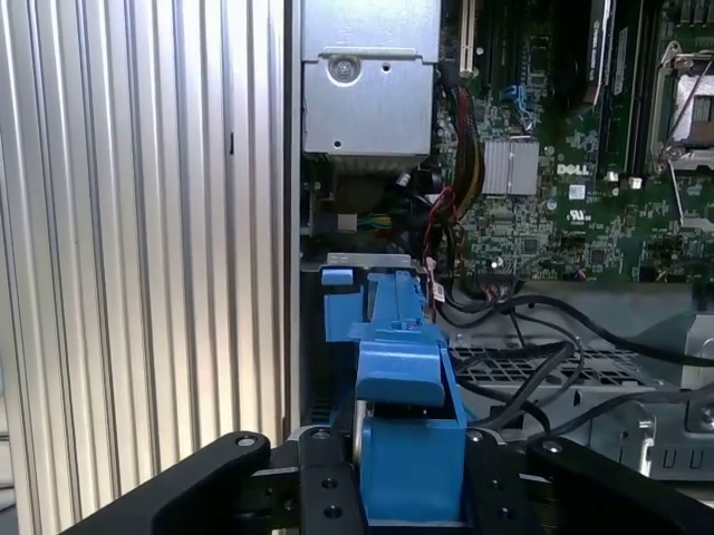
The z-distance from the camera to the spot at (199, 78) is 370 mm.
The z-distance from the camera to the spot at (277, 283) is 393 mm.
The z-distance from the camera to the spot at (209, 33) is 366 mm.
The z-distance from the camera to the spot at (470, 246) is 371 mm.
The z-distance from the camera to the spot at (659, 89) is 352 mm.
